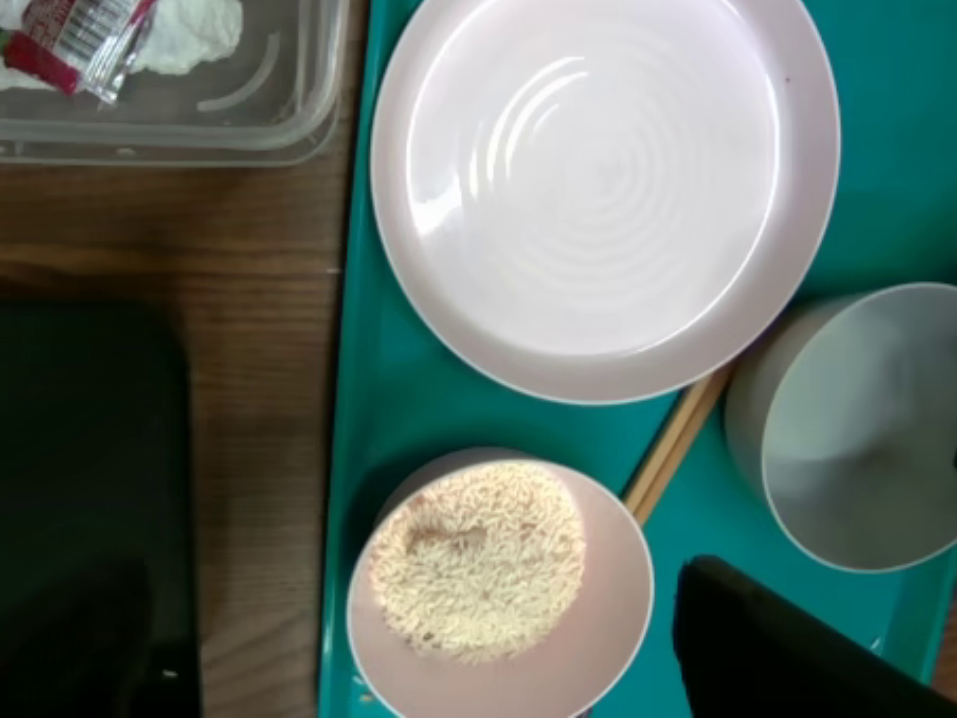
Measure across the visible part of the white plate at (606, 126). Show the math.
Actual size: about 18.5 cm
Opposite edges: (373, 178), (835, 178)
Size in the image = 835 - 373 = 462 px
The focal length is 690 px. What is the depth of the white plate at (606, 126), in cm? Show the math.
Distance = focal length * actual size / size in the image = 690 * 18.5 / 462 = 27.6 cm
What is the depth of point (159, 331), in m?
0.27
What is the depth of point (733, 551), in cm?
32.6
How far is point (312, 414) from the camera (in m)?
0.29
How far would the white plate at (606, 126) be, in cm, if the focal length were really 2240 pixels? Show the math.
Distance = focal length * actual size / size in the image = 2240 * 18.5 / 462 = 89.7 cm
